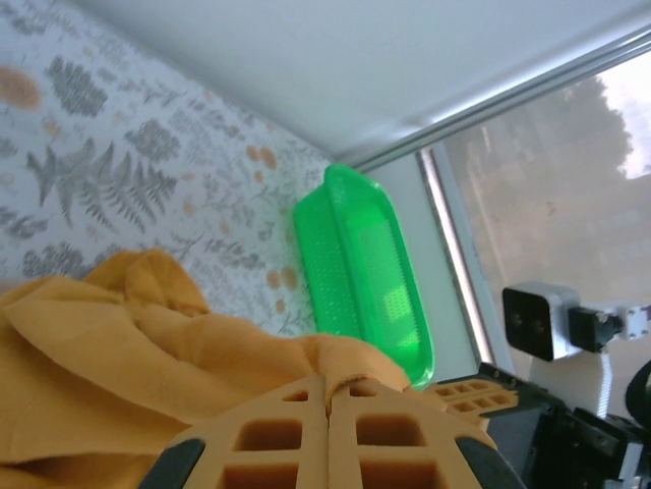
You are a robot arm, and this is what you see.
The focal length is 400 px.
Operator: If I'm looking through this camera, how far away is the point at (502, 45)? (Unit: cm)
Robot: 68.5 centimetres.
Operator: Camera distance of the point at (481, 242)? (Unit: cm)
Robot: 82.0 centimetres.
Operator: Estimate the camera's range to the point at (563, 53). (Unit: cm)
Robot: 73.4 centimetres.
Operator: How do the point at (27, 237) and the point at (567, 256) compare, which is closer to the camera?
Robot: The point at (27, 237).
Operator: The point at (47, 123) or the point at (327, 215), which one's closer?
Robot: The point at (47, 123).
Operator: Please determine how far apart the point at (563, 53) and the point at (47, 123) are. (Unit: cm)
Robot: 82.8 centimetres.
